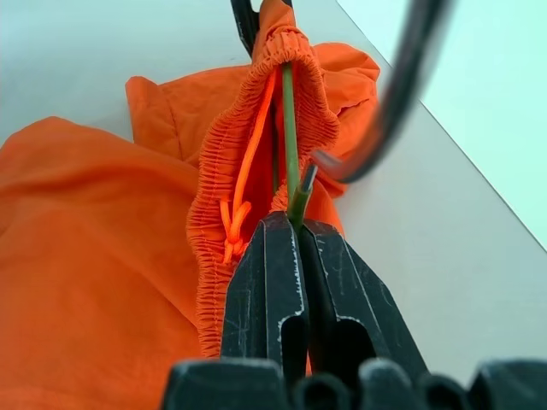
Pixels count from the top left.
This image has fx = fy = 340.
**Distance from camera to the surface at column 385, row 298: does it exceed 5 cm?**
Yes.

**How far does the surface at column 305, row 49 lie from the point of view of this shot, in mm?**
116 mm, roughly.

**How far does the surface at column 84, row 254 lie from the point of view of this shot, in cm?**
20.3 cm.

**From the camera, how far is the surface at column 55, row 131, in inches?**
About 9.8 in from the camera.

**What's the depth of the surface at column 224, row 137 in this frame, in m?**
It's about 0.121 m away.

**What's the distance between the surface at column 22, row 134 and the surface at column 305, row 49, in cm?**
It comes to 23.5 cm.

